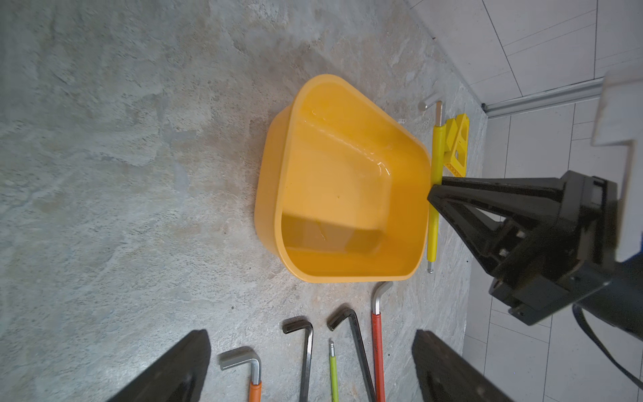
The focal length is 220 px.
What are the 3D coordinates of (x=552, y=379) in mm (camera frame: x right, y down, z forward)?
(611, 398, 565)

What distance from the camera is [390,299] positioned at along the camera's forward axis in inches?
15.32

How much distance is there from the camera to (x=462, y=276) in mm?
625

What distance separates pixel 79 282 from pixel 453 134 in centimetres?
60.4

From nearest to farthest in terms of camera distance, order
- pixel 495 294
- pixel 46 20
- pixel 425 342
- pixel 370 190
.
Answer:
pixel 425 342 → pixel 46 20 → pixel 495 294 → pixel 370 190

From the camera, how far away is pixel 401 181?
336mm

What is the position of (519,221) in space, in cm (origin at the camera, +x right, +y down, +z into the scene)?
(15.5, 0.7, 16.7)

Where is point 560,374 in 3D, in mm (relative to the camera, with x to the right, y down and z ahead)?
(623, 378, 557)

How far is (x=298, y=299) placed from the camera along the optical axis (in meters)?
0.260

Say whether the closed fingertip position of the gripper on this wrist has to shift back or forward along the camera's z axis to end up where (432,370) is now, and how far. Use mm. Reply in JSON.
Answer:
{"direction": "back", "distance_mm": 18}

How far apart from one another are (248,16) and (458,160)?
50.6cm

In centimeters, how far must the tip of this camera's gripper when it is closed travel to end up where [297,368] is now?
21.0

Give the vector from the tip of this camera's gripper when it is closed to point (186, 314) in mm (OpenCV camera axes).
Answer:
(-104, 29, 90)

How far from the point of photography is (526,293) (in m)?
0.150

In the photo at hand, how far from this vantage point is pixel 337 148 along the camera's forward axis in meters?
0.274

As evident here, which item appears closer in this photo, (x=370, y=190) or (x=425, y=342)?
(x=425, y=342)

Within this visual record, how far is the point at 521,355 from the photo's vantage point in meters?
0.610

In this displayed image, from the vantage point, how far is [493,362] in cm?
64.9

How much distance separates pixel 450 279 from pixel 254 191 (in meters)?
0.564

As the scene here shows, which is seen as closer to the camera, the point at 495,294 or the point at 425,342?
the point at 425,342

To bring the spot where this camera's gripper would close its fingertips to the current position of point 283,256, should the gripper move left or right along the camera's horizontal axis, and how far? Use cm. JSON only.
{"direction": "left", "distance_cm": 2.1}

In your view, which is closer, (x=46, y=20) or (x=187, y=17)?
(x=46, y=20)

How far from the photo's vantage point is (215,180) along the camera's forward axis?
0.194 metres

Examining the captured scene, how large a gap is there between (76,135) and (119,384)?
0.535 feet

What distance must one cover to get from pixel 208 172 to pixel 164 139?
1.48 inches

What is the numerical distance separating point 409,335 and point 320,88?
453 millimetres

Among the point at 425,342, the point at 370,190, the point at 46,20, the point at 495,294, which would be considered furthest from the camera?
the point at 370,190
